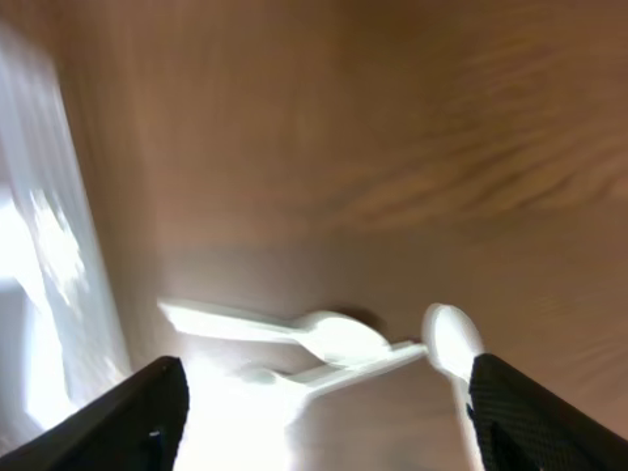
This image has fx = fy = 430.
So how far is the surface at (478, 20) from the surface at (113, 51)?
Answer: approx. 27 centimetres
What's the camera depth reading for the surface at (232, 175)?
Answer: approx. 31 centimetres
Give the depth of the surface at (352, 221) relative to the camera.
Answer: approx. 33 centimetres
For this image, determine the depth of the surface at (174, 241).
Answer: approx. 32 centimetres
